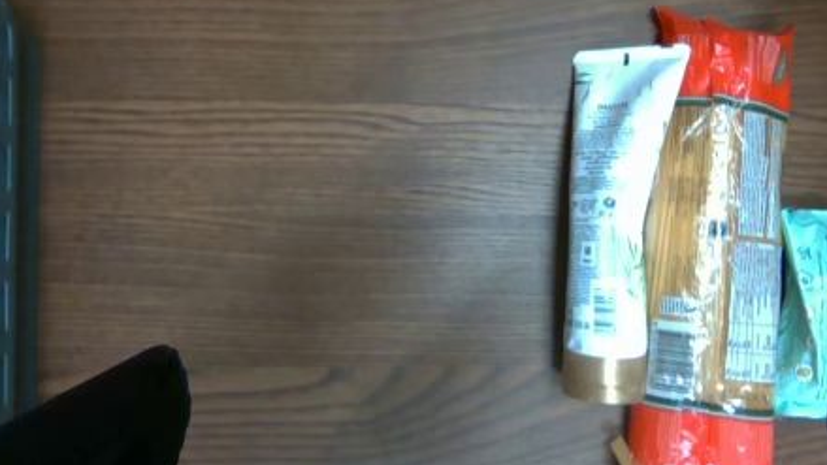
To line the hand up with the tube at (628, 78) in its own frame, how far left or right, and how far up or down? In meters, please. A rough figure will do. right by 0.08, down by 0.04
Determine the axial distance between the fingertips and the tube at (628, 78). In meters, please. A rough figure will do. 0.29
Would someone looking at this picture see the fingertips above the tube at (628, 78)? no
